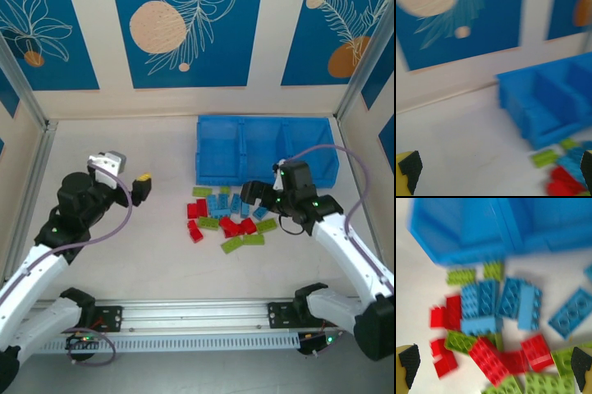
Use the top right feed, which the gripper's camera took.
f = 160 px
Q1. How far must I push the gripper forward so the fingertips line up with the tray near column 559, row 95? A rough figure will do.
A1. Approx. 0.36m.

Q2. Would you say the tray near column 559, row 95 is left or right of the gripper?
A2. Right.

